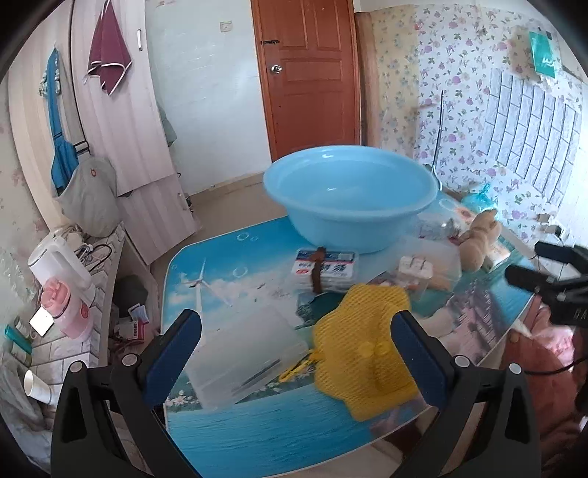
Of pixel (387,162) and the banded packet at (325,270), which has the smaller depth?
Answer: the banded packet at (325,270)
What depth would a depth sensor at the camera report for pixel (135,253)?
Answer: 33.6 in
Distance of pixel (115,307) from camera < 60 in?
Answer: yes
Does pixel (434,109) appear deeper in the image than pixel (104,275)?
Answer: yes
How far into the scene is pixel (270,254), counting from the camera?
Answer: 13.0 in
